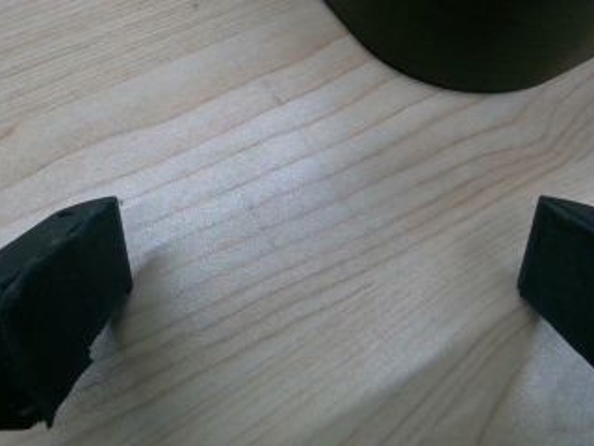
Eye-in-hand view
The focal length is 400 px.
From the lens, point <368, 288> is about 97 millimetres away.
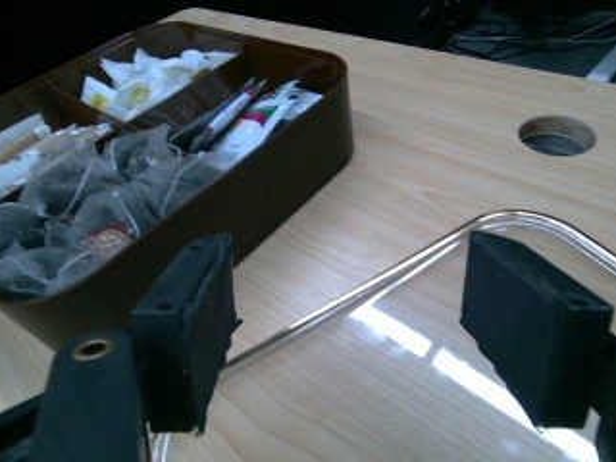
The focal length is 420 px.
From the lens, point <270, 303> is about 238 millimetres away.
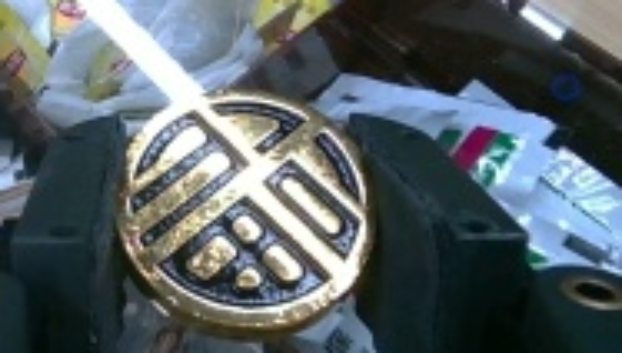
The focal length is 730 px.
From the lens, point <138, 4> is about 217 millimetres away.
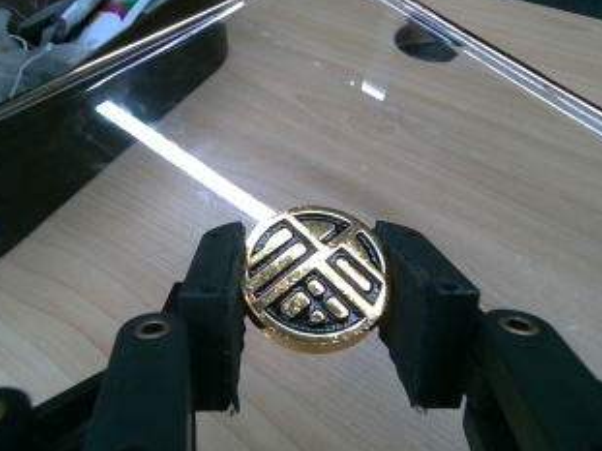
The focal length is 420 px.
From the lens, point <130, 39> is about 216 millimetres away.
